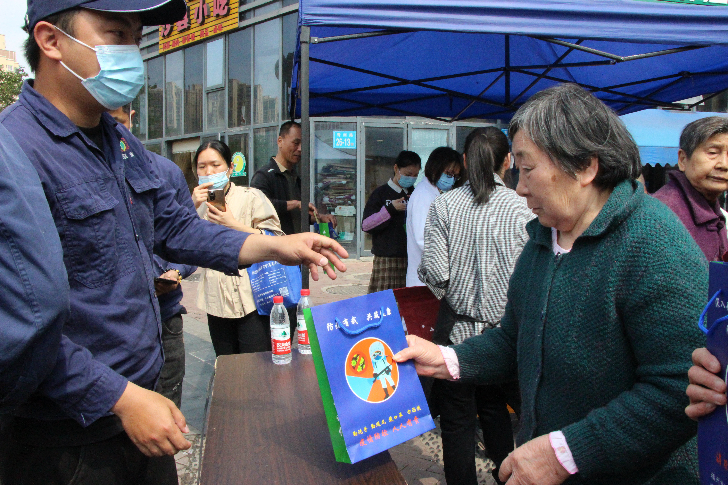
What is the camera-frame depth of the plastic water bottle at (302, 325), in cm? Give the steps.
Edge pixels: (305, 288), (303, 354)
Real span across the view: about 31.6 cm
Apparent span = sqrt((305 - 303)^2 + (354 - 288)^2) = 66 px
Focal length: about 490 px
Depth = focal length * real span / apparent span = 490 * 31.6 / 66 = 234.6 cm
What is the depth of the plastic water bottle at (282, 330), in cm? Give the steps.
Edge pixels: (277, 295), (282, 364)
Real span across the view: about 31.3 cm
Apparent span = sqrt((282 - 277)^2 + (364 - 295)^2) = 69 px
Depth = focal length * real span / apparent span = 490 * 31.3 / 69 = 222.3 cm
